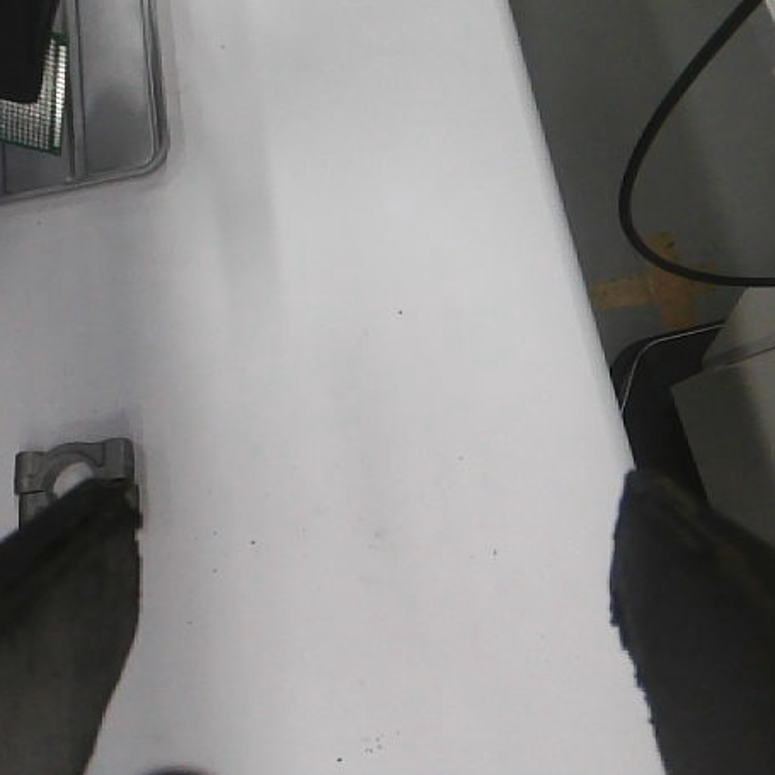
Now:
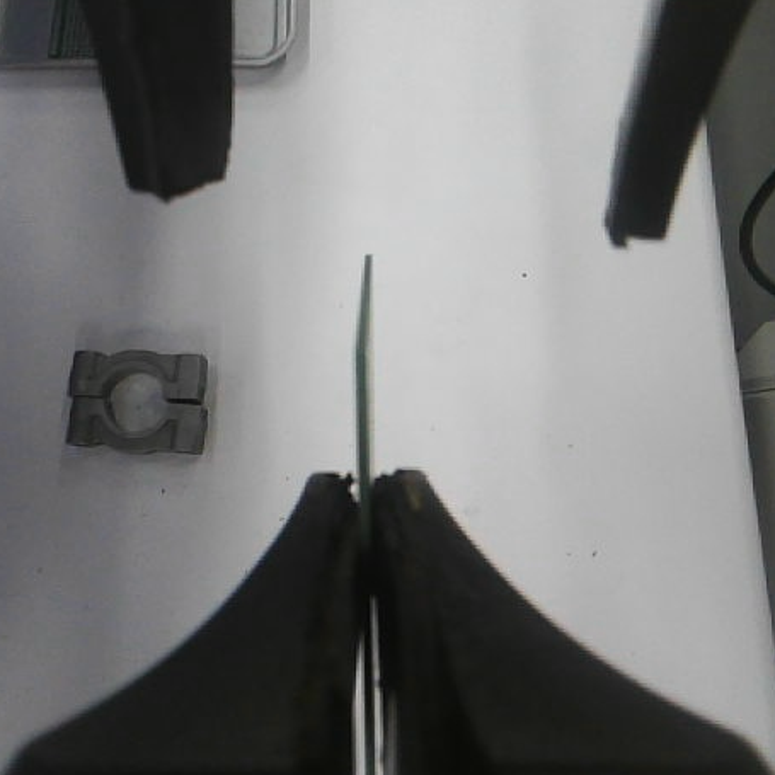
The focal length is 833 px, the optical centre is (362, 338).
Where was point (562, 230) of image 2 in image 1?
[429, 265]
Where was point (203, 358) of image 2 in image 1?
[126, 440]
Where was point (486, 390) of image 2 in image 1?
[380, 422]
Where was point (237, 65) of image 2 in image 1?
[128, 176]
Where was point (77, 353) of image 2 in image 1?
[18, 455]
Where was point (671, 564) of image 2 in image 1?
[566, 550]
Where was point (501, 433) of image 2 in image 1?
[398, 458]
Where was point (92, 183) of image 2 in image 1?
[16, 302]
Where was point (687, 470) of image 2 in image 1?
[569, 462]
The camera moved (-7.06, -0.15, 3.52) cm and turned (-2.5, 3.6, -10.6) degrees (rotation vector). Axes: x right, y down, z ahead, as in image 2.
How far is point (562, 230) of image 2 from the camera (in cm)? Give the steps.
In image 1: (429, 265)
Lens distortion: small
With the camera's turn undone = (429, 265) rotated by (2.5, -3.6, 10.6) degrees = (393, 238)
Parallax in x = 393 - 562 = -169 px
Pixels from centre = 393 - 362 = 31 px
Depth = (focal length × move right - pixels from centre × move ahead) / parallax = (833 × (-7.06) - 31 × 3.52) / (-169) = (-5880.98 - 109.12) / (-169) = -5990.1 / (-169) = 35.4 cm
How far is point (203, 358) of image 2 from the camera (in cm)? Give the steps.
In image 1: (126, 440)
Lens distortion: small
With the camera's turn undone = (126, 440) rotated by (2.5, -3.6, 10.6) degrees = (58, 354)
Parallax in x = 58 - 203 = -145 px
Pixels from centre = 58 - 362 = -304 px
Depth = (focal length × move right - pixels from centre × move ahead) / parallax = (833 × (-7.06) - (-304) × 3.52) / (-145) = (-5880.98 - (-1070.08)) / (-145) = -4810.9 / (-145) = 33.2 cm
